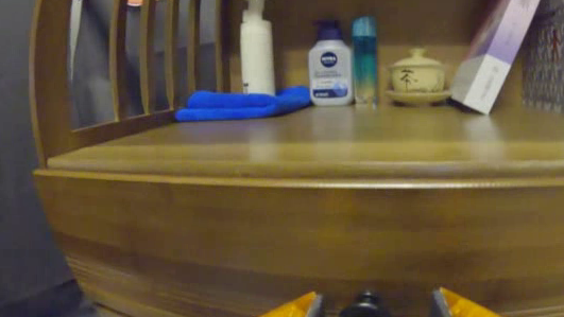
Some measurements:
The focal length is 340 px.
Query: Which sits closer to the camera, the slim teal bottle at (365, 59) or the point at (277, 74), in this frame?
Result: The slim teal bottle at (365, 59)
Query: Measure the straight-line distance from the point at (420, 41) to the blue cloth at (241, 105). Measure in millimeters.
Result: Approximately 315 millimeters
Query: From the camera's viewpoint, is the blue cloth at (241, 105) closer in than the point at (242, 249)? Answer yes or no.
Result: No
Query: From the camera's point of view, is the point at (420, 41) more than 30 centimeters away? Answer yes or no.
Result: Yes
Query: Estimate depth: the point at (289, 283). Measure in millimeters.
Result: Approximately 158 millimeters
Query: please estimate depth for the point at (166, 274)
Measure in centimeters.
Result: Approximately 18.0 centimeters
